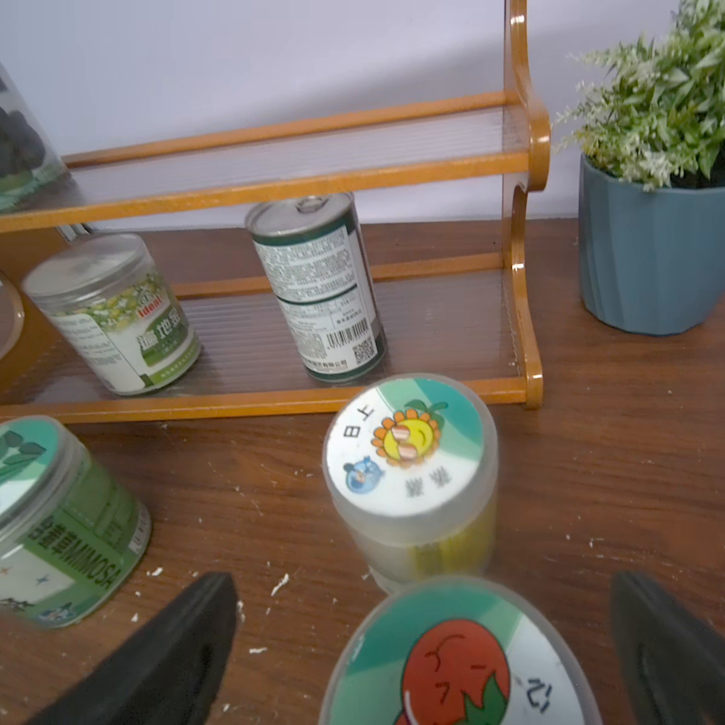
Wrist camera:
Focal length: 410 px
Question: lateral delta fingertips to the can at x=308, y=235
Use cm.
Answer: left by 6.4 cm

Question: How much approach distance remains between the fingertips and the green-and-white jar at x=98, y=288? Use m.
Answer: 0.223 m

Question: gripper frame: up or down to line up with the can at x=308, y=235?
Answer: up

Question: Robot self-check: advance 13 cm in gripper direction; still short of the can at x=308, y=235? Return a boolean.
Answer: true

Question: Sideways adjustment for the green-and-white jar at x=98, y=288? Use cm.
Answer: left by 22.7 cm

